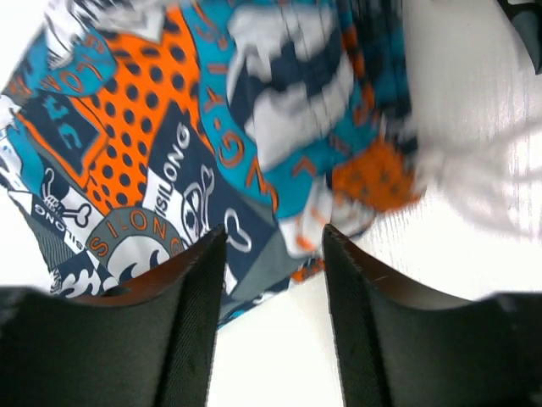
How far apart are the spot at pixel (333, 356) and the spot at pixel (483, 26) in real space, point to point? No need to be exact. -> 25 cm
Which of the two, the spot at pixel (396, 247) or the spot at pixel (248, 330), is further from the camera? -> The spot at pixel (248, 330)
Which object, the spot at pixel (333, 356) or the spot at pixel (476, 259), has more distance to the camera? -> The spot at pixel (333, 356)
